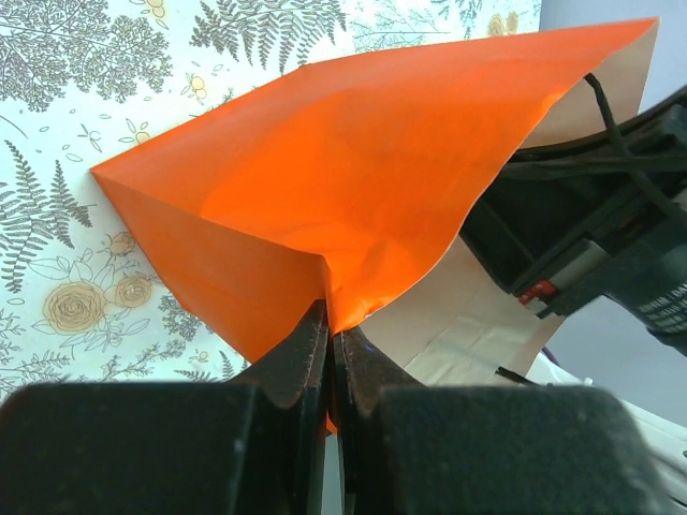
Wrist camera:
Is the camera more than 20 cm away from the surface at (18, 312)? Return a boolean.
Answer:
True
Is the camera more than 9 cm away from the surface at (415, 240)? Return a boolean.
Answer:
True
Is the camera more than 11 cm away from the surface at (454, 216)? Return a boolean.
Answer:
True
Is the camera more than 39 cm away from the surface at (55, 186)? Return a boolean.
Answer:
False
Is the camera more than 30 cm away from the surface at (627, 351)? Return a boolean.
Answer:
True
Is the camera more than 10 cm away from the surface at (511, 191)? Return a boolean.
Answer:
True
